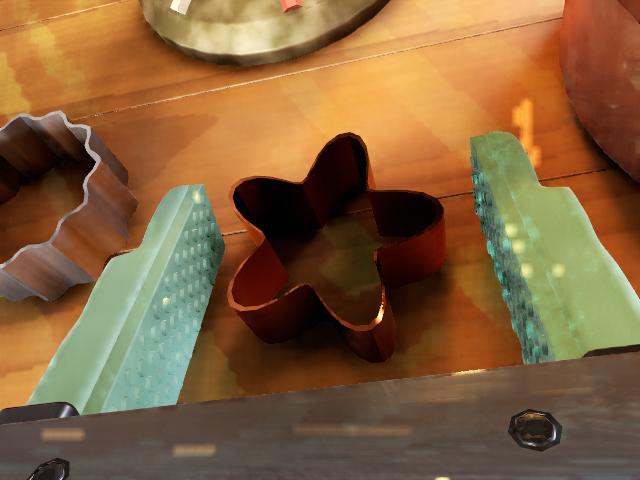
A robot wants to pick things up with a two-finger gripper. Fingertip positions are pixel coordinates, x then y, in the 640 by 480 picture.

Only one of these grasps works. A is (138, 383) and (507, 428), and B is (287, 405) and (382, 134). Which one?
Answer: B

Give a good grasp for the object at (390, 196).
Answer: [[205, 225], [491, 292]]

